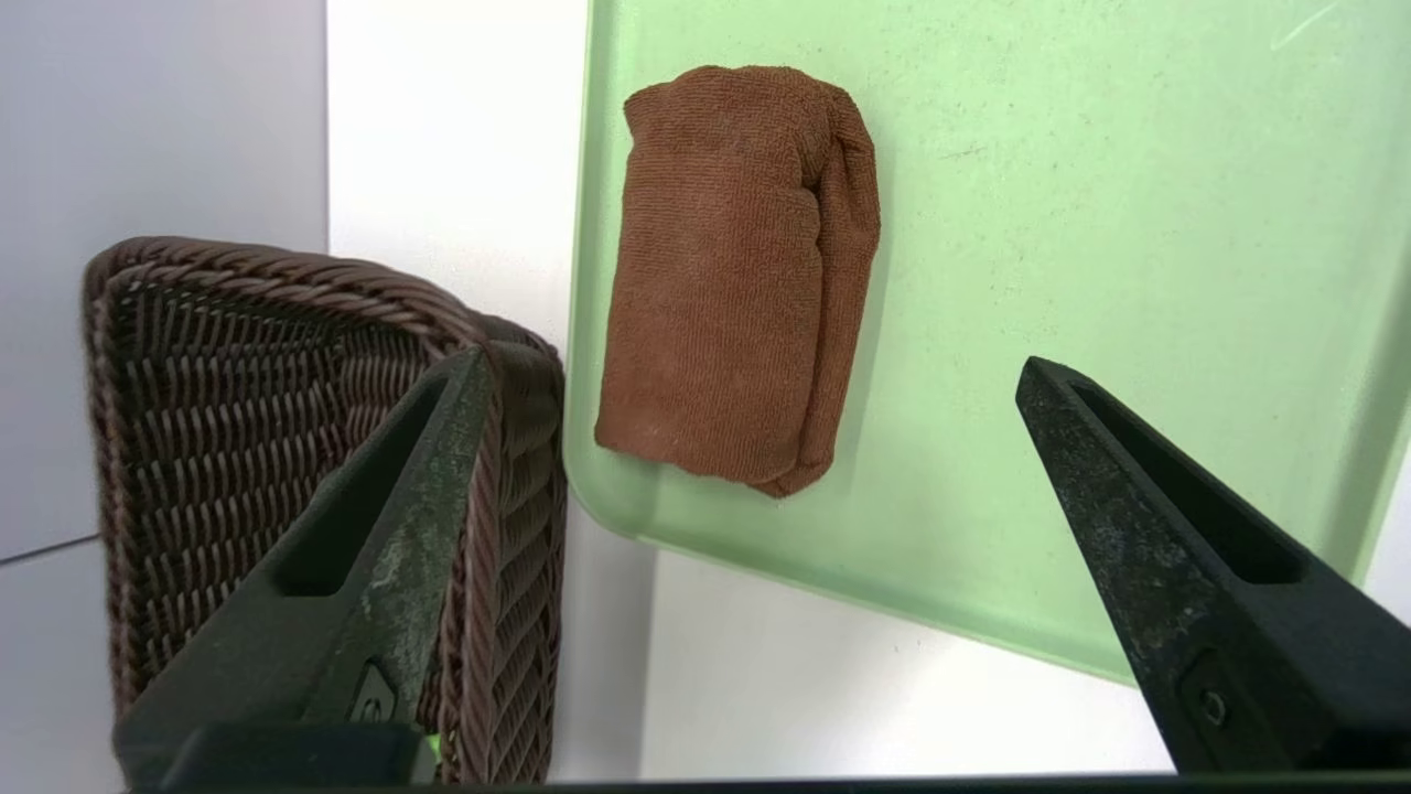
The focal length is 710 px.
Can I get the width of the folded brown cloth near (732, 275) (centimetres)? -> 8.1 cm
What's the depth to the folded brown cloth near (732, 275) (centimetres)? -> 21.4 cm
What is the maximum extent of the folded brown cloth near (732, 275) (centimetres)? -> 12.6 cm
